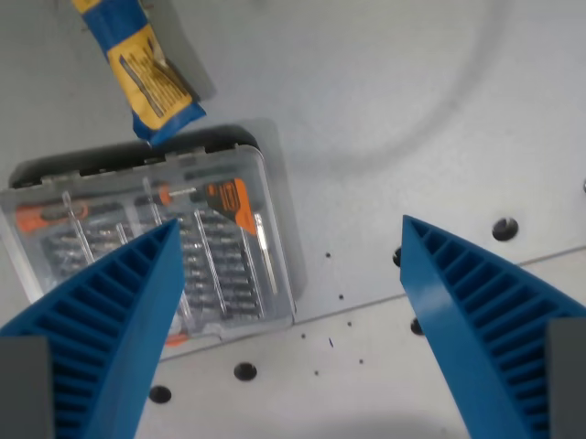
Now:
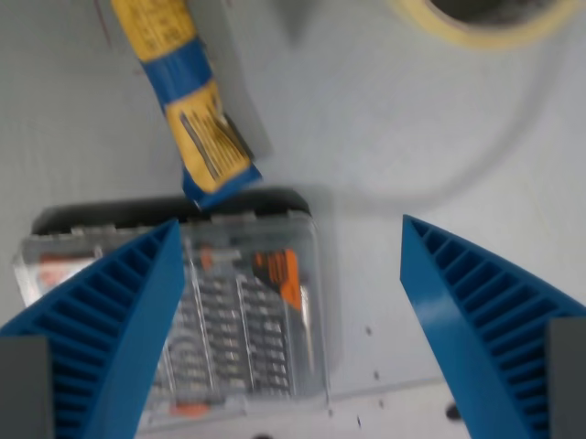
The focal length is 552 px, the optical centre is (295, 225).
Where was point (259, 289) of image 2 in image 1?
[218, 220]
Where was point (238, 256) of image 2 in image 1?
[193, 190]
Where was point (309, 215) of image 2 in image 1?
[256, 148]
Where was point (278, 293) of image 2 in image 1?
[234, 221]
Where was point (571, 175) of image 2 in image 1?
[493, 86]
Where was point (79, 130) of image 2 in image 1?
[37, 87]
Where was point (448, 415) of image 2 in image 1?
[412, 329]
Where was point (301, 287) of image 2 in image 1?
[254, 213]
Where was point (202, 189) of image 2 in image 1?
[150, 127]
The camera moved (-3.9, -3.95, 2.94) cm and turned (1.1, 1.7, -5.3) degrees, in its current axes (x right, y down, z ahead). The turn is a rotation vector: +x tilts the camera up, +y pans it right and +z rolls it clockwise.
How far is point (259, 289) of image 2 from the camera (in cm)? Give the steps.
Match in image 1: (218, 220)
Lens distortion: small
Without the rotation = (218, 220) rotated by (-1.1, -1.7, 5.3) degrees = (202, 223)
Shift in y = 223 − 289 = -66 px
Pixels from centre = 223 − 225 = -2 px
Depth = (focal length × move down − pixels from centre × move ahead) / shift = (552 × (-3.95) − (-2) × 2.94) / (-66) = (-2180.4 − (-5.88)) / (-66) = -2174.52 / (-66) = 32.9 cm
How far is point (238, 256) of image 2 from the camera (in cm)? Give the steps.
Match in image 1: (193, 190)
Lens distortion: small
Without the rotation = (193, 190) rotated by (-1.1, -1.7, 5.3) degrees = (179, 190)
Shift in y = 190 − 256 = -66 px
Pixels from centre = 190 − 225 = -35 px
Depth = (focal length × move down − pixels from centre × move ahead) / shift = (552 × (-3.95) − (-35) × 2.94) / (-66) = (-2180.4 − (-102.9)) / (-66) = -2077.5 / (-66) = 31.5 cm
